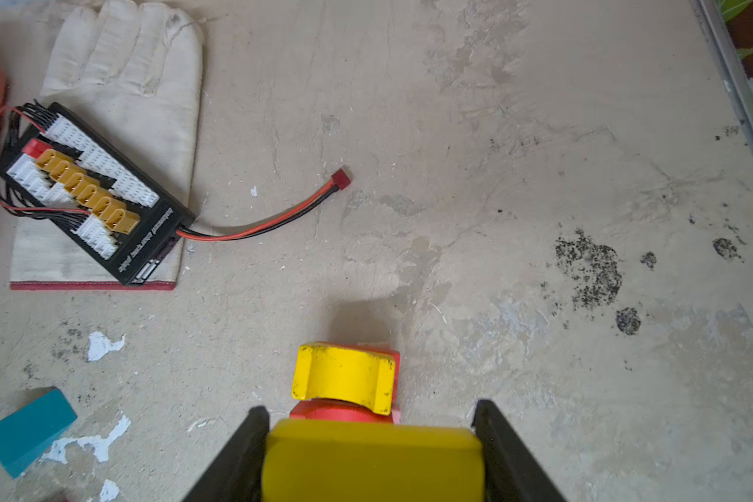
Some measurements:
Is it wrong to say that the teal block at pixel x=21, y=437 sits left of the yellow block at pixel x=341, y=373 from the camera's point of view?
no
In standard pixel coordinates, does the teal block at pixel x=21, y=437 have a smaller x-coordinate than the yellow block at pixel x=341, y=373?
yes
